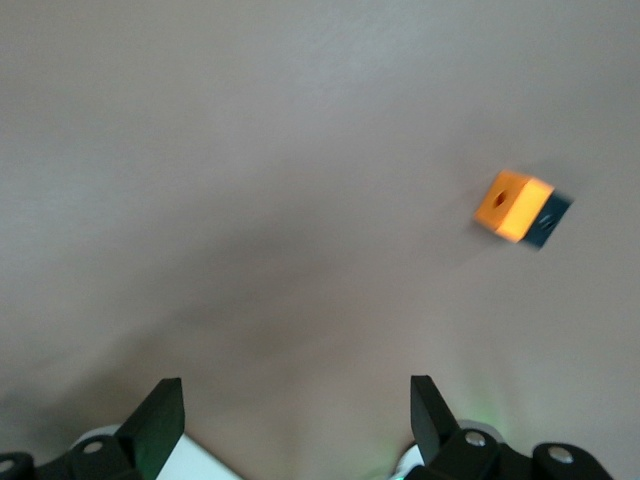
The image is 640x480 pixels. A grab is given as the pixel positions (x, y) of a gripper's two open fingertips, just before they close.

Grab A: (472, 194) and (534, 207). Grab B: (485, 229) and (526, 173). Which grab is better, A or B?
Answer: B

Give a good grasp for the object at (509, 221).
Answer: [[515, 244], [545, 182]]

